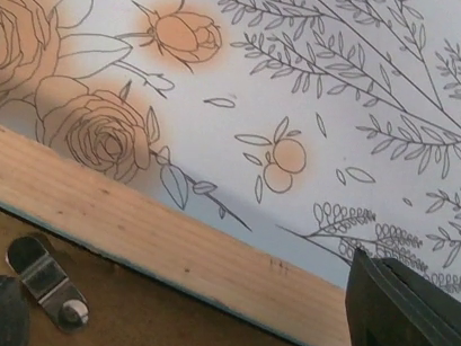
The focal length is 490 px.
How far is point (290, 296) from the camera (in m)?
0.10
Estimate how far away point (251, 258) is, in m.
0.10
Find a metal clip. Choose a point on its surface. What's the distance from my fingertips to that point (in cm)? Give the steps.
Where the fingertips would meet: at (183, 302), depth ~ 9.5 cm
Metal clip: at (29, 260), depth ~ 10.0 cm
Forward = object depth - fingertip depth = 10.0 - 9.5 = 0.5 cm
Right of the fingertips ~ -3.2 cm
Down from the fingertips ~ -0.7 cm
Total distance = sqrt(forward**2 + right**2 + down**2) = sqrt(0.5**2 + (-3.2)**2 + (-0.7)**2) = 3.3 cm
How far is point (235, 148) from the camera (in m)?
0.13
